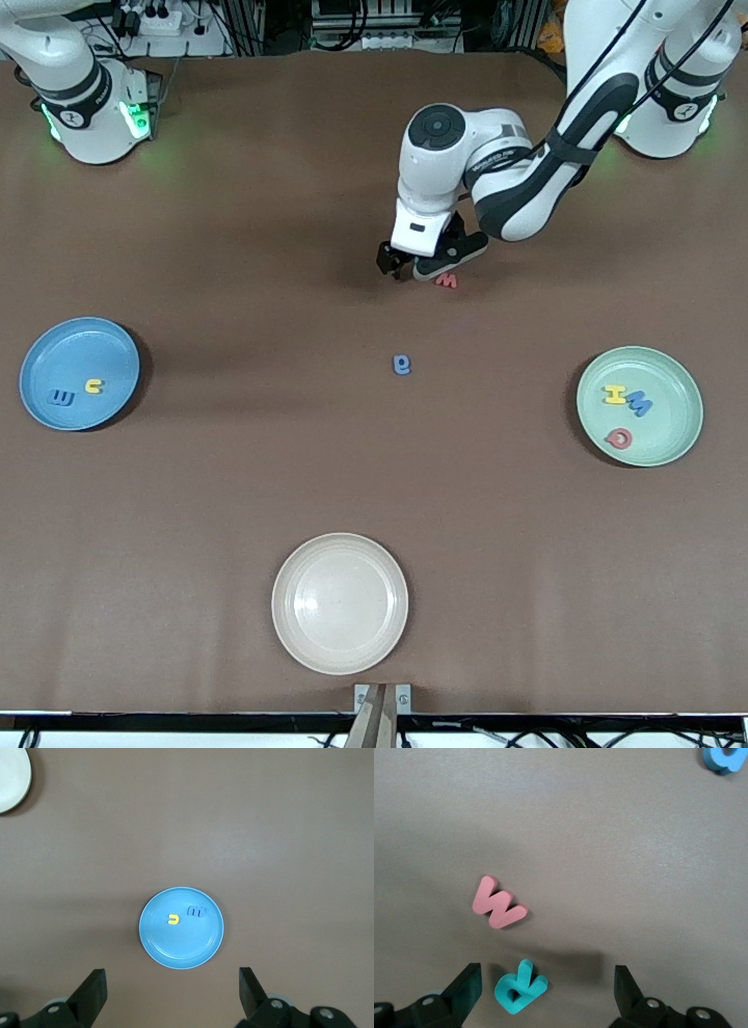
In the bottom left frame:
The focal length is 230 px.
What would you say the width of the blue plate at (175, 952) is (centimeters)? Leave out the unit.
20.0

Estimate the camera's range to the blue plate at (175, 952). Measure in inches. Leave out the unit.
21.7

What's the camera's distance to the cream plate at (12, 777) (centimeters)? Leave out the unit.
51.6

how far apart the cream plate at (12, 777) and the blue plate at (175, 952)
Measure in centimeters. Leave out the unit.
55.7

